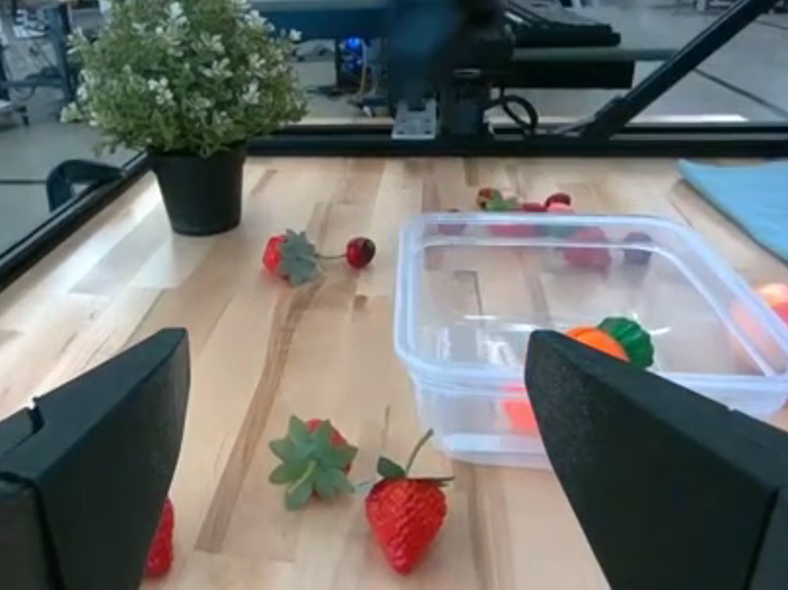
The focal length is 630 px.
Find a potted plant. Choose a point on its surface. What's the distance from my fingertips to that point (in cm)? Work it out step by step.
Where the fingertips would meet: at (361, 356), depth: about 11.0 cm
Potted plant: at (187, 90), depth: about 47.0 cm
Forward = object depth - fingertip depth = 47.0 - 11.0 = 36.0 cm
Right of the fingertips: about -9.6 cm
Down from the fingertips: about -13.5 cm
Total distance = sqrt(forward^2 + right^2 + down^2) = sqrt(36.0^2 + (-9.6)^2 + (-13.5)^2) = 39.6 cm
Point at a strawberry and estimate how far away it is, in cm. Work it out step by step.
Location: (407, 509)
Edge pixels: (368, 522), (442, 492)
Apparent size = sqrt((442 - 368)^2 + (522 - 492)^2) = 80 px
True size: about 3.3 cm
Depth = focal length * true size / apparent size = 630 * 3.3 / 80 = 26.0 cm
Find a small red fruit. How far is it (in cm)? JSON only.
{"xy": [360, 248], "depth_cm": 47.9}
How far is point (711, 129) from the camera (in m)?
0.648
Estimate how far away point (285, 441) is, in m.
0.293
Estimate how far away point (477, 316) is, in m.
0.390
